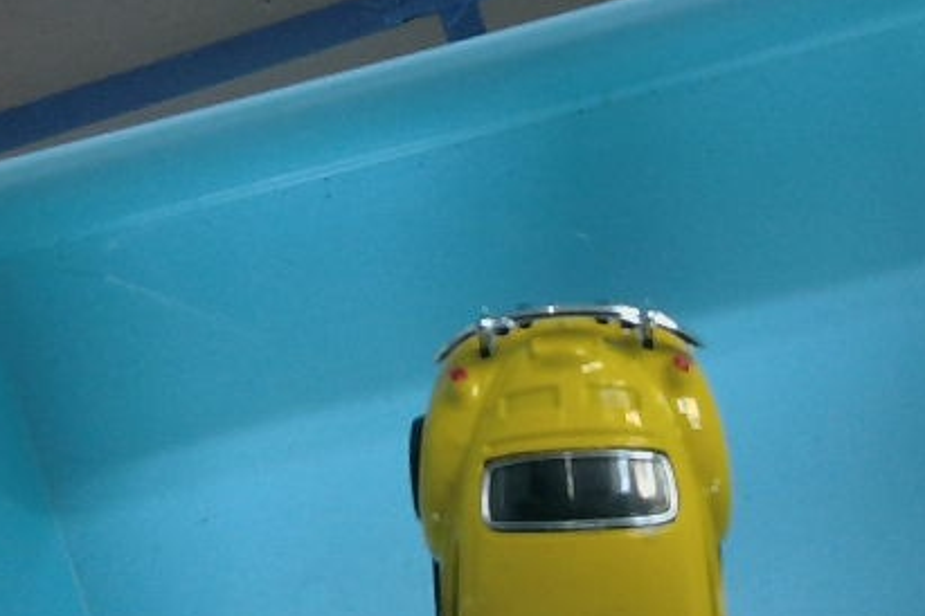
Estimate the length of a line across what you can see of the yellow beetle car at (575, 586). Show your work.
Actual size ≈ 4.0 cm
Edges: (437, 592), (721, 581)
Size in pixels = √((721 − 437)² + (592 − 581)²) = 284 px
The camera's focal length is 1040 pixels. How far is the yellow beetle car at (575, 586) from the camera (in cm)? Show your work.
Distance from the camera = focal length × actual size ÷ size in pixels = 1040 × 4.0 ÷ 284 = 14.6 cm
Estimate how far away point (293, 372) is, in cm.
27.3
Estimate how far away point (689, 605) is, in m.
0.14
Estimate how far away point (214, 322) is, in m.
0.27
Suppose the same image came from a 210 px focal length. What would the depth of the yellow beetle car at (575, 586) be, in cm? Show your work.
Distance from the camera = focal length × actual size ÷ size in pixels = 210 × 4.0 ÷ 284 = 3.0 cm
